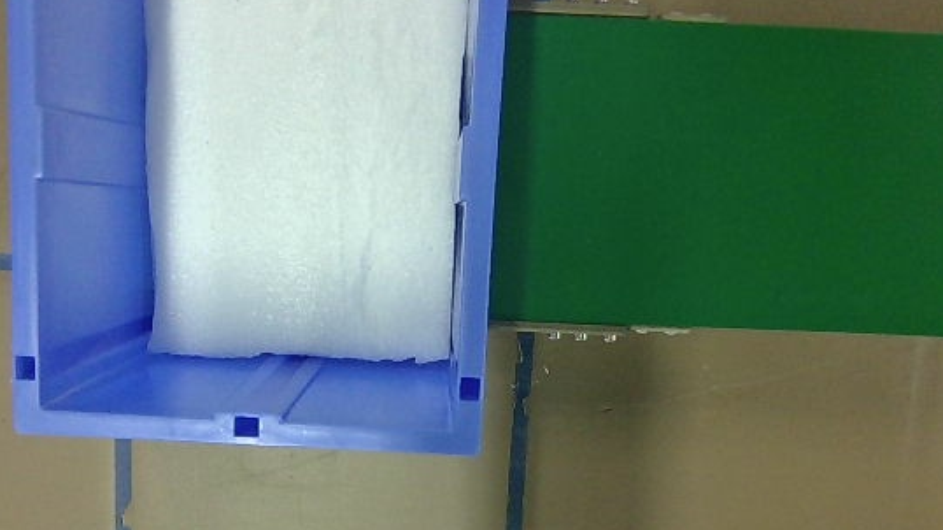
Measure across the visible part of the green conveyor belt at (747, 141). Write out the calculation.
True span ≈ 14.6 cm
Opposite edges: (741, 327), (751, 27)
Apparent span = √((751 − 741)² + (327 − 27)²) = 300 px
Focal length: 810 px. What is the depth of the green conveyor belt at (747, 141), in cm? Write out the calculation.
Distance from the camera = focal length × true span ÷ apparent span = 810 × 14.6 ÷ 300 = 39.4 cm
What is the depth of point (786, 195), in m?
0.40
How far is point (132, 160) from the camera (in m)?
0.43
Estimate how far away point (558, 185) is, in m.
0.40
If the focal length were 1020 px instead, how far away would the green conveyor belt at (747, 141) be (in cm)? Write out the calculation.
Distance from the camera = focal length × true span ÷ apparent span = 1020 × 14.6 ÷ 300 = 49.6 cm
